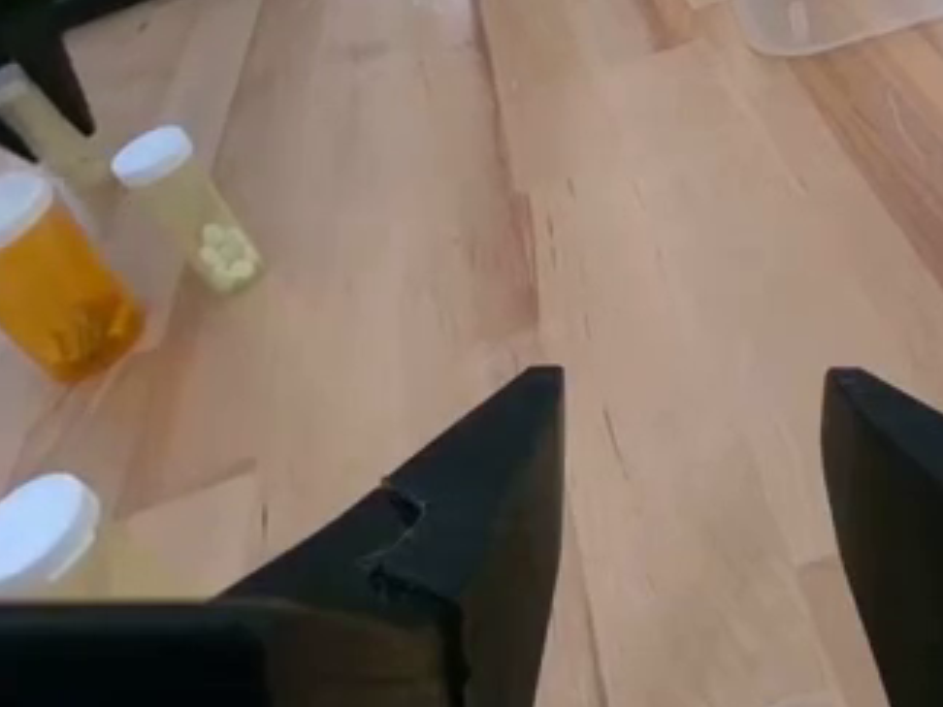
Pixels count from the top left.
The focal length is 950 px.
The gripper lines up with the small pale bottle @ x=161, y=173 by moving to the left.
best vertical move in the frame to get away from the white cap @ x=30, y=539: up
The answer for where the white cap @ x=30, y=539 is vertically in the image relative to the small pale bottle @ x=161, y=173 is down.
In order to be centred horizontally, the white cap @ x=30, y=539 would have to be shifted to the right.
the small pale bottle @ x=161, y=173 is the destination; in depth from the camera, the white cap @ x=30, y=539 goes farther
